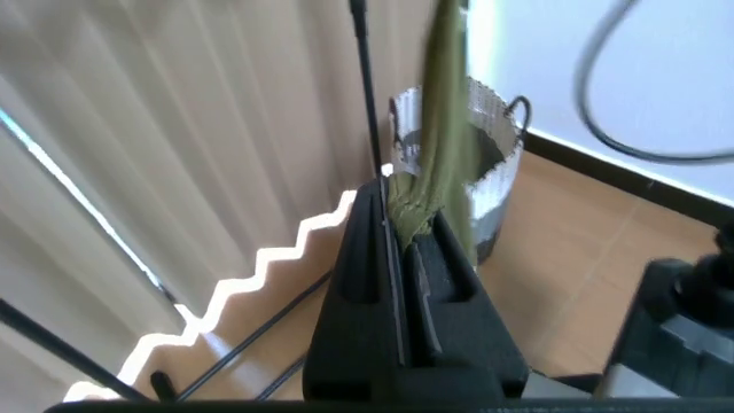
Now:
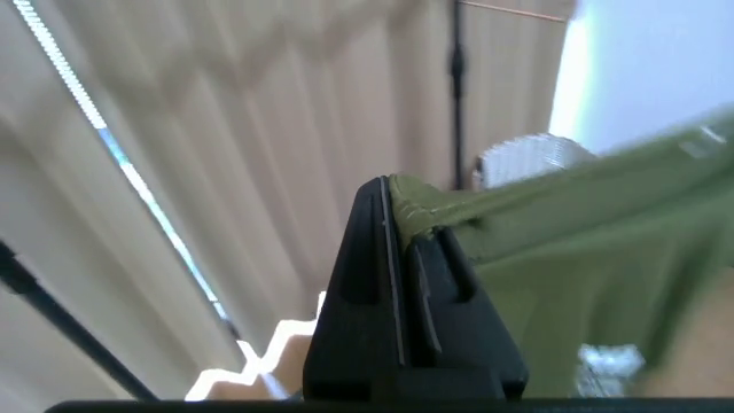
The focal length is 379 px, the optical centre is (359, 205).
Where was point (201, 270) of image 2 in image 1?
[122, 234]
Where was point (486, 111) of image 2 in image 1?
[401, 58]
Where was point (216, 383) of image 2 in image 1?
[156, 347]
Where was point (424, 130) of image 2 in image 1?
[341, 77]
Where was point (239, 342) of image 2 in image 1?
[176, 306]
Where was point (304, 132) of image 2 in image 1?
[215, 82]
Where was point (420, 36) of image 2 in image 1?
out of view
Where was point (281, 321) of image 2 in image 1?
[220, 282]
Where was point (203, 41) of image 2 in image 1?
out of view
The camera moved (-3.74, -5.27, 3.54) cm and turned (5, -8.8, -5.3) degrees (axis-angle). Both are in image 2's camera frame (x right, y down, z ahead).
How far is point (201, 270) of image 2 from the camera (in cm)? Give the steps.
In image 1: (122, 234)
Lens distortion: small
Without the rotation = (122, 234) rotated by (-5, 8.8, 5.3) degrees = (192, 246)
Shift in y = 246 - 270 = -24 px
Pixels from centre = 246 - 205 = 41 px
Depth = (focal length * move down - pixels from centre * move ahead) / shift = (379 * (-5.27) - 41 * 3.54) / (-24) = (-1997.33 - 145.14) / (-24) = -2142.47 / (-24) = 89.3 cm
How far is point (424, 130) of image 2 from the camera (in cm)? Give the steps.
In image 1: (341, 77)
Lens distortion: small
Without the rotation = (341, 77) rotated by (-5, 8.8, 5.3) degrees = (409, 114)
Shift in y = 114 - 130 = -16 px
Pixels from centre = 114 - 205 = -91 px
Depth = (focal length * move down - pixels from centre * move ahead) / shift = (379 * (-5.27) - (-91) * 3.54) / (-16) = (-1997.33 - (-322.14)) / (-16) = -1675.19 / (-16) = 104.7 cm
